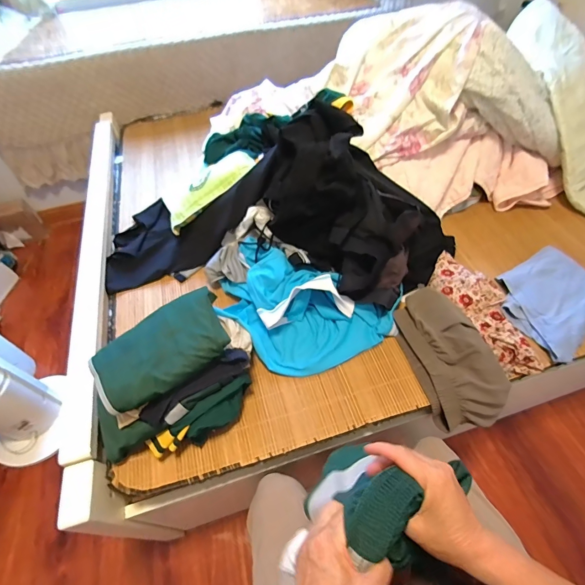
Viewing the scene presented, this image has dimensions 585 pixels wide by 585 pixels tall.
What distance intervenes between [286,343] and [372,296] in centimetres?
22.8

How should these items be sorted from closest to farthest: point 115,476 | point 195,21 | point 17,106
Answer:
point 115,476 < point 17,106 < point 195,21

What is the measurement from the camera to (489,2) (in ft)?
4.811

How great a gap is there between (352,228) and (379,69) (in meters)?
0.465

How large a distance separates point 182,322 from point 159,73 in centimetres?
117.1

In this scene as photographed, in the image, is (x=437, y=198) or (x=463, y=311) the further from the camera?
(x=437, y=198)

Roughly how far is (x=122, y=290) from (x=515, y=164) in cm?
116.3

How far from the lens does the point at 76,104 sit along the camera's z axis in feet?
4.476

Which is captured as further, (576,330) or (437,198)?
(437,198)

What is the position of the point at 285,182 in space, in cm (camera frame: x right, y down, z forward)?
(-1.2, -23.2, 74.4)

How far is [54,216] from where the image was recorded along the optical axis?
161.9 centimetres

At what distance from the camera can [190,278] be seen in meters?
0.930

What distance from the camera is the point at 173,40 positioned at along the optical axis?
4.299 ft

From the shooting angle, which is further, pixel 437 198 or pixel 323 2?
pixel 323 2

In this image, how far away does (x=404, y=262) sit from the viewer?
0.780m

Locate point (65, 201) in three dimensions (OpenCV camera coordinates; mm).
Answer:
(-995, -398, 1588)

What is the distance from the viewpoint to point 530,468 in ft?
3.184

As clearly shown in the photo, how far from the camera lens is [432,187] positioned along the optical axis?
0.954m

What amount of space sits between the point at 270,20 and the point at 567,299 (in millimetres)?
1441

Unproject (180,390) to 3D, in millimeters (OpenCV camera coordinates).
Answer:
(-202, 180, 624)

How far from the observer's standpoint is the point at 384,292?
77.0 cm

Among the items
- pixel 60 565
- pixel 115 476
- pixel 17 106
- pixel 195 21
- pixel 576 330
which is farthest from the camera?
pixel 195 21

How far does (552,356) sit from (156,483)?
0.859m
